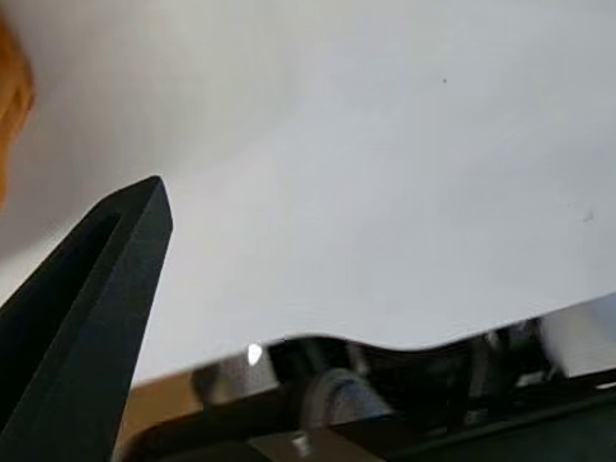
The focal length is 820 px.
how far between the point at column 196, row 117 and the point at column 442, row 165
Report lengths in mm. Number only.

117

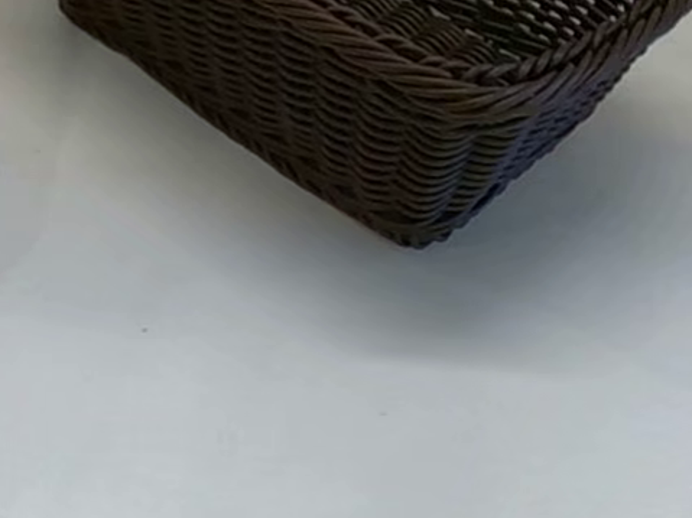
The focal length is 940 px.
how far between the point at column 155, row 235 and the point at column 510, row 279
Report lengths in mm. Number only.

136

